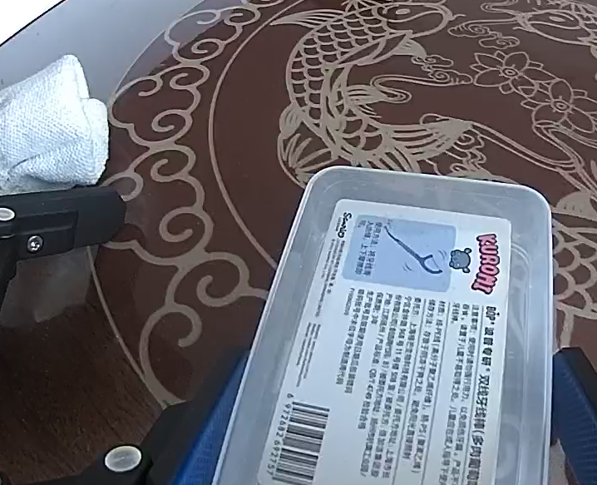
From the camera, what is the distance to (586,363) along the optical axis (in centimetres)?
8.9

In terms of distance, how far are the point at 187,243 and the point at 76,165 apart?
5.0 cm

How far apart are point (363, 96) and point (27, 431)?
166 mm

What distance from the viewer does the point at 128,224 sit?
171 mm

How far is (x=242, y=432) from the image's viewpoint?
0.294 feet

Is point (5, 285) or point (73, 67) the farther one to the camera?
point (73, 67)

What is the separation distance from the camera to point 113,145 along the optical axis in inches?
7.83

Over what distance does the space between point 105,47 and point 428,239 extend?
0.739 ft

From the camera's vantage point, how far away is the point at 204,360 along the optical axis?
137 millimetres

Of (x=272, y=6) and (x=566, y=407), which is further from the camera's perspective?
(x=272, y=6)

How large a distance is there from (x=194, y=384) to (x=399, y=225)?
0.069 meters

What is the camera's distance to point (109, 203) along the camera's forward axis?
157 millimetres

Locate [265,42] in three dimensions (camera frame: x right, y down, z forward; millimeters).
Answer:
(-18, -92, 226)

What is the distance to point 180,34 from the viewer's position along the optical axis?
246 millimetres

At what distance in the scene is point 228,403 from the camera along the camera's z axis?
95 millimetres

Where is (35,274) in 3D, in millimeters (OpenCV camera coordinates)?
(-94, 12, 165)

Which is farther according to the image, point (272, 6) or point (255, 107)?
point (272, 6)

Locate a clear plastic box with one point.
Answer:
(390, 386)
